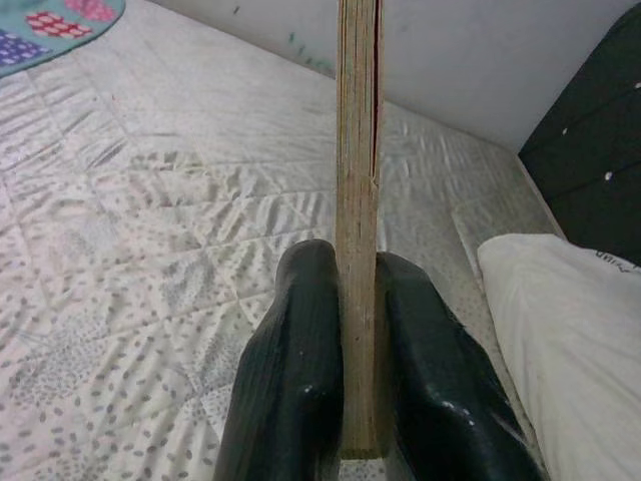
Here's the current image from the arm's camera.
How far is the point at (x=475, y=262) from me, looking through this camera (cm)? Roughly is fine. 79
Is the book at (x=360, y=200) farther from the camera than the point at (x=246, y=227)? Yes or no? No
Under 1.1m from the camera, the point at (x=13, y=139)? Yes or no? Yes
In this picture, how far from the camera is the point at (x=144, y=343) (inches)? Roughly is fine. 17
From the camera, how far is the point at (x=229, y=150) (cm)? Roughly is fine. 75
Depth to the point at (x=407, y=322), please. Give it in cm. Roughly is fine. 7
